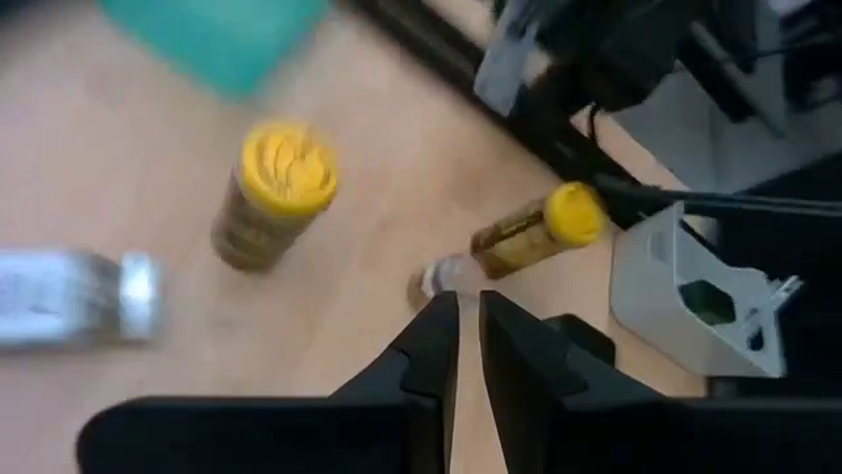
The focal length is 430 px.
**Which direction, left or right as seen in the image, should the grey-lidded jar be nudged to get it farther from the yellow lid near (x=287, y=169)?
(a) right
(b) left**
(b) left

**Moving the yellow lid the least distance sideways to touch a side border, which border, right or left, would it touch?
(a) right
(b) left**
(b) left

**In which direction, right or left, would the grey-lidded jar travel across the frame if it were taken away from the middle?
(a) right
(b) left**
(b) left

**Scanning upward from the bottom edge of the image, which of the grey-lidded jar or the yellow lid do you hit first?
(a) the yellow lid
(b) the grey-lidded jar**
(b) the grey-lidded jar

